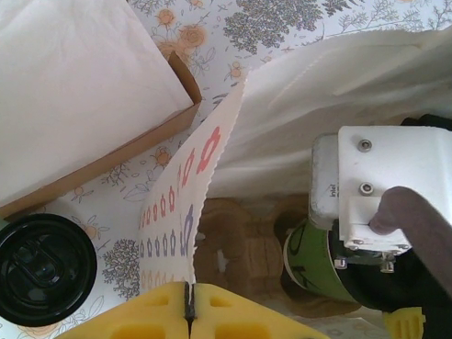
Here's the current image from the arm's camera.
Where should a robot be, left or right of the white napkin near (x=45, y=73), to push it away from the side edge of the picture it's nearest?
Left
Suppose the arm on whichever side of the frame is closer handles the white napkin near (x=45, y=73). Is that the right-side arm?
No
